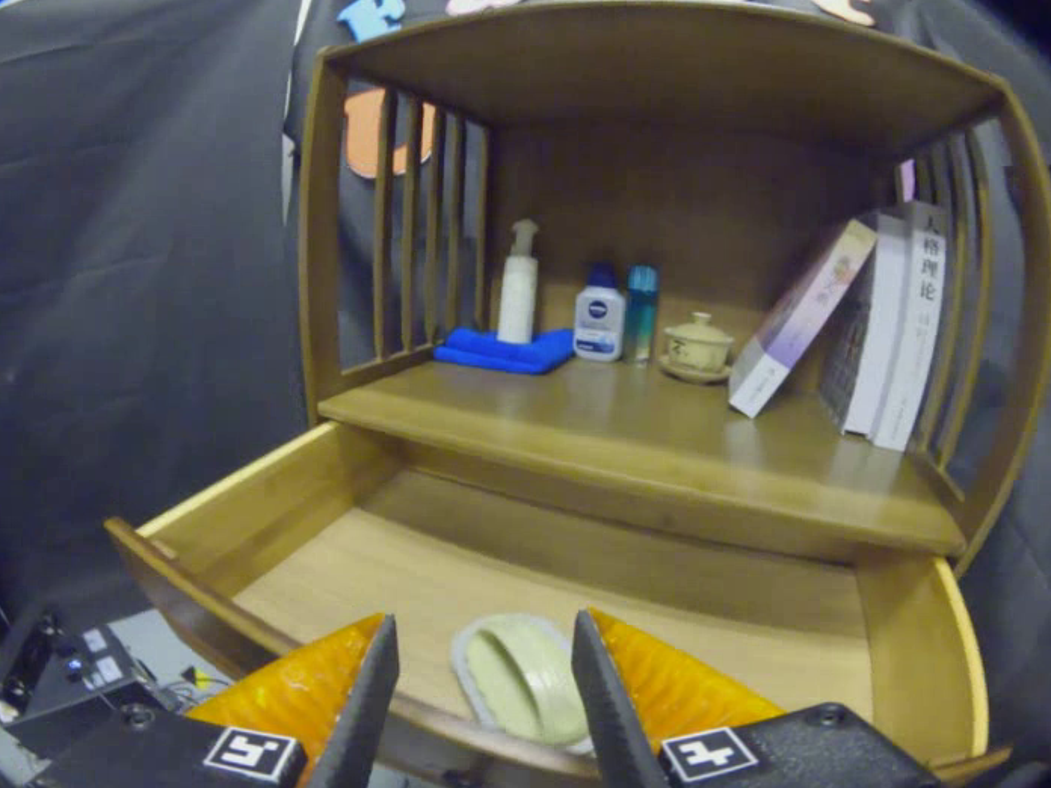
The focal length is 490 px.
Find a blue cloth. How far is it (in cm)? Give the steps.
Location: (471, 349)
Edges: (435, 351), (571, 351)
Apparent size = 571 - 435 = 136 px
Real size ≈ 15.9 cm
Distance from the camera = focal length * real size / apparent size = 490 * 15.9 / 136 = 57.3 cm
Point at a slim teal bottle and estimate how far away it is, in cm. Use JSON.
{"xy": [639, 331], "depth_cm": 56.7}
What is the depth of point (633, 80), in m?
0.326
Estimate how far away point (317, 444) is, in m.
0.397
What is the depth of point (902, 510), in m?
0.240
